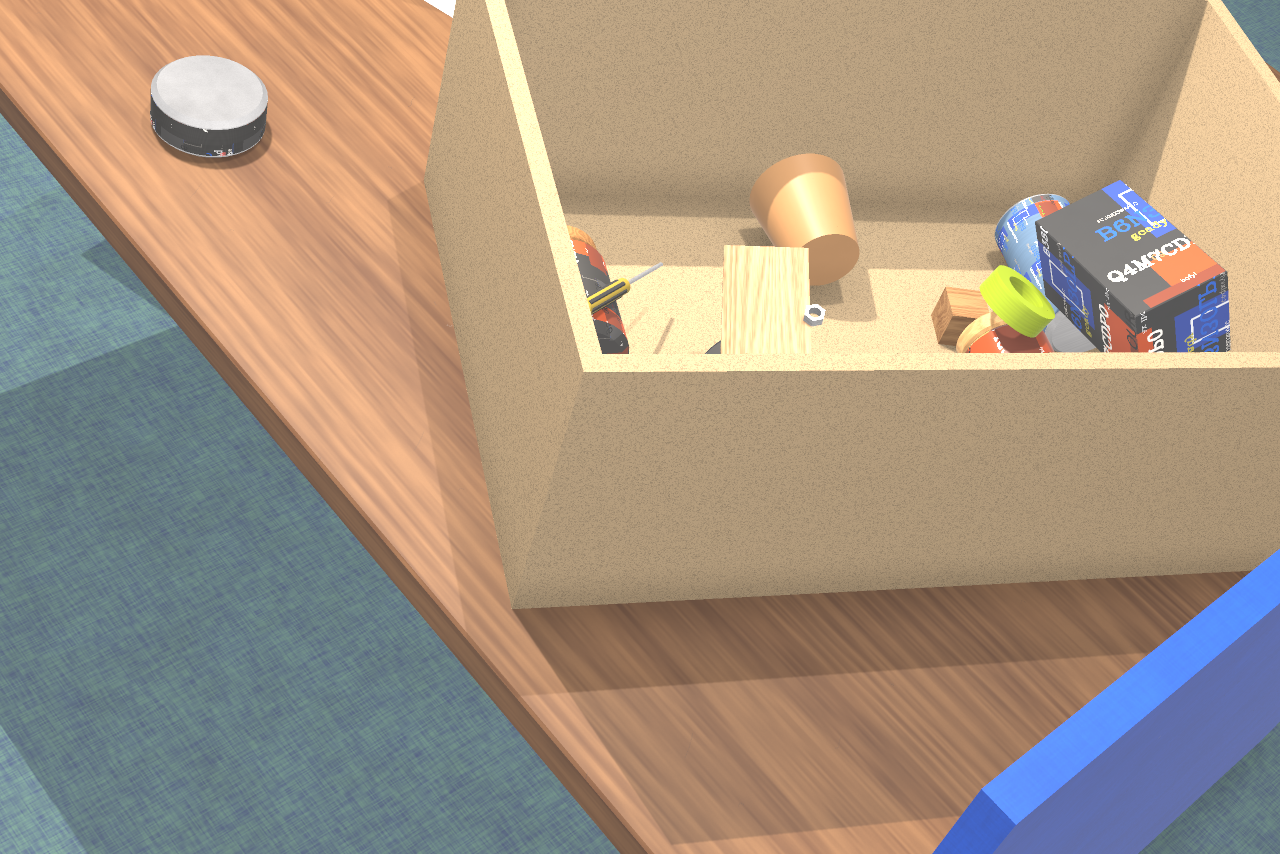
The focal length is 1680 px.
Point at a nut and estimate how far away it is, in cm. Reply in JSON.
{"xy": [815, 310], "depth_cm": 111.9}
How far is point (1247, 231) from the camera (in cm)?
127.5
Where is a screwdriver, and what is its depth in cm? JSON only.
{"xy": [614, 291], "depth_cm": 114.3}
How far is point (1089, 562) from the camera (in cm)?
116.6
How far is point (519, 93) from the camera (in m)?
1.037
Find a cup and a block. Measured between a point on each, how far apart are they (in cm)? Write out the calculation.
Cup: at (808, 213), depth ≈ 127.0 cm
Block: at (956, 313), depth ≈ 128.6 cm
Offset across the image ≈ 13.7 cm
Depth offset = 128.6 − 127.0 = 1.6 cm
Distance = √(offset across the image² + depth offset²) = √(13.7² + 1.6²) = 13.8 cm
